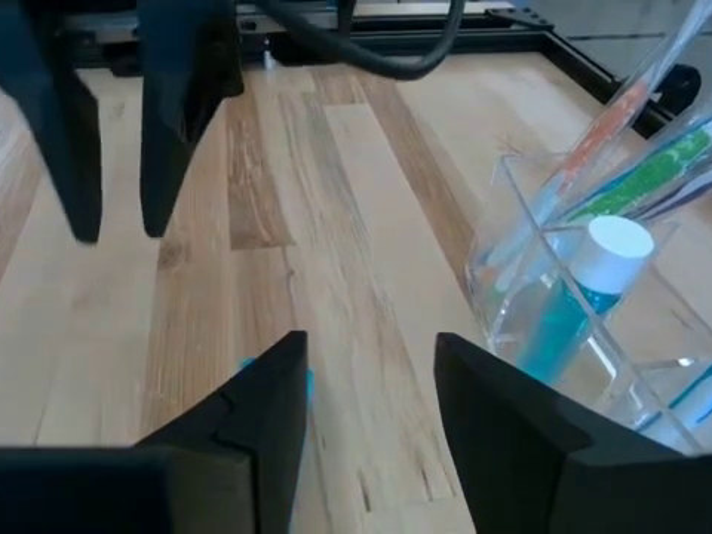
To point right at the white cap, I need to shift 9.2 centimeters to the right and 0.4 centimeters up.
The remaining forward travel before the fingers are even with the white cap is 6.6 centimeters.
